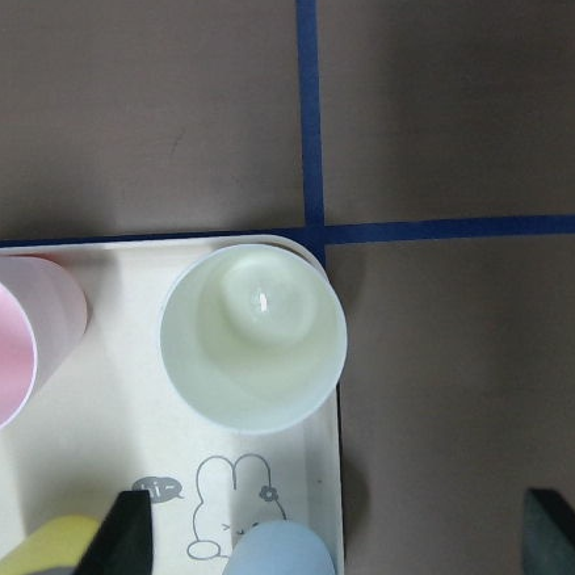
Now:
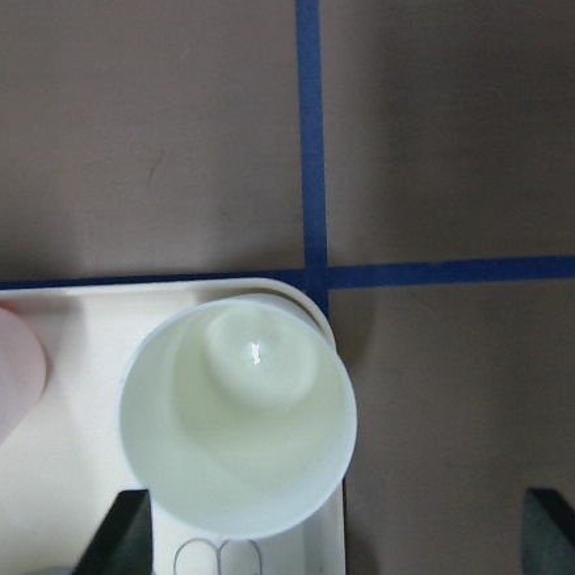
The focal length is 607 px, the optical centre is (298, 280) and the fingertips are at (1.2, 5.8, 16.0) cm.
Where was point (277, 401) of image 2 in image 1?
[282, 338]
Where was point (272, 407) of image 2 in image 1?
[278, 343]
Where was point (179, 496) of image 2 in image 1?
[206, 404]
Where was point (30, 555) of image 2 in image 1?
[74, 471]
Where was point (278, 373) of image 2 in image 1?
[283, 315]
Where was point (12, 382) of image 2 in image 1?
[64, 320]
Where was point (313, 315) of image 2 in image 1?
[312, 266]
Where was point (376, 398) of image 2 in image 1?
[366, 336]
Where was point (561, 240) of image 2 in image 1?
[543, 202]
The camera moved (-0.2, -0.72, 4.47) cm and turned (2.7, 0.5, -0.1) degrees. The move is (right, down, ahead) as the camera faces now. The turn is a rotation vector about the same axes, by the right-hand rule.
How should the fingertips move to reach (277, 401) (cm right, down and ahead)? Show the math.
Match in image 1: (282, 338)
Lens distortion: small
Without the rotation = (282, 338) rotated by (-2.7, -0.5, 0.1) degrees = (276, 367)
Parallax in y = 367 − 401 = -34 px
Pixels from centre = 367 − 280 = 87 px
Depth = (focal length × move down − pixels from centre × move ahead) ÷ parallax = (607 × (-0.72) − 87 × 4.47) ÷ (-34) = (-437.04 − 388.89) ÷ (-34) = -825.93 ÷ (-34) = 24.3 cm
Right of the camera = (x − centre x) × depth ÷ focal length = (277 − 298) × 24.3 ÷ 607 = -0.8 cm
Down from the camera = (y − centre y) × depth ÷ focal length = (401 − 280) × 24.3 ÷ 607 = 4.8 cm
From the fingertips = (right, down, depth) − fingertips = (-0.8, 4.8, 24.3) − (1.2, 5.8, 16.0) = (-2.0, -1.0, 8.3) cm
Between the fingers? no
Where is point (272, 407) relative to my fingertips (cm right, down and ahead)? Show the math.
Match in image 1: (278, 343)
Lens distortion: small
Without the rotation = (278, 343) rotated by (-2.7, -0.5, 0.1) degrees = (272, 372)
Parallax in y = 372 − 407 = -35 px
Pixels from centre = 372 − 280 = 92 px
Depth = (focal length × move down − pixels from centre × move ahead) ÷ parallax = (607 × (-0.72) − 92 × 4.47) ÷ (-35) = (-437.04 − 411.24) ÷ (-35) = -848.28 ÷ (-35) = 24.2 cm
Right of the camera = (x − centre x) × depth ÷ focal length = (272 − 298) × 24.2 ÷ 607 = -1.0 cm
Down from the camera = (y − centre y) × depth ÷ focal length = (407 − 280) × 24.2 ÷ 607 = 5.1 cm
From the fingertips = (right, down, depth) − fingertips = (-1.0, 5.1, 24.2) − (1.2, 5.8, 16.0) = (-2.2, -0.7, 8.2) cm
Between the fingers? no
